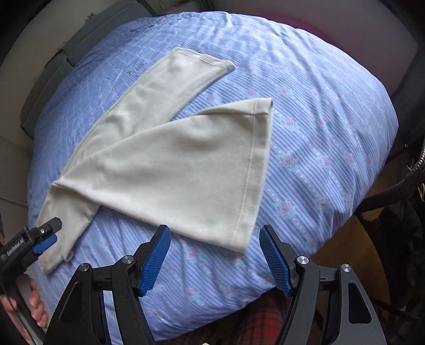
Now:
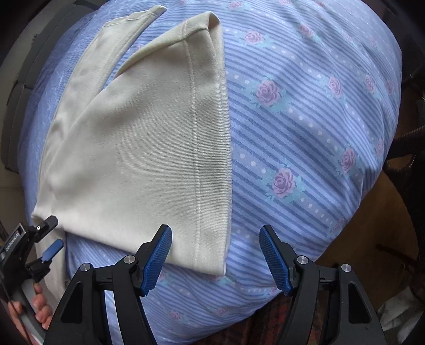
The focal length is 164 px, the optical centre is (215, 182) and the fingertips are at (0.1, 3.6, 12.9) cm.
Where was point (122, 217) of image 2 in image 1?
[180, 209]
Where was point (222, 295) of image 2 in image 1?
[234, 275]
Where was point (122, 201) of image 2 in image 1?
[183, 198]
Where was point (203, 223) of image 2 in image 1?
[242, 219]
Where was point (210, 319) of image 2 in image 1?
[216, 299]
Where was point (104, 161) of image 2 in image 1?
[175, 167]
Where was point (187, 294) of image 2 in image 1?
[208, 272]
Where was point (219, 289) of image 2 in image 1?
[234, 269]
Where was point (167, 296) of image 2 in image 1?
[191, 273]
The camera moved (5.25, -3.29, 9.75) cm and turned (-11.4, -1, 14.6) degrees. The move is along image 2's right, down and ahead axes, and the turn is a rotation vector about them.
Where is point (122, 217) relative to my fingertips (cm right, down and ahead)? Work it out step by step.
Match in image 1: (180, 209)
Lens distortion: too large to triangulate
Estimated depth: about 14.2 cm
Right of the camera: about -9.2 cm
Down from the camera: about 3.5 cm
From the fingertips = (right, down, depth) - fingertips = (-9.2, 3.5, 14.2) - (0.1, 3.6, 12.9) = (-9.3, -0.1, 1.3) cm
Between the fingers? no
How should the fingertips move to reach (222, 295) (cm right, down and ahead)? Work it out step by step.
Match in image 1: (234, 275)
Lens distortion: too large to triangulate
Estimated depth: about 13.7 cm
Right of the camera: about 0.8 cm
Down from the camera: about 11.5 cm
From the fingertips = (right, down, depth) - fingertips = (0.8, 11.5, 13.7) - (0.1, 3.6, 12.9) = (0.7, 7.9, 0.8) cm
Between the fingers? no
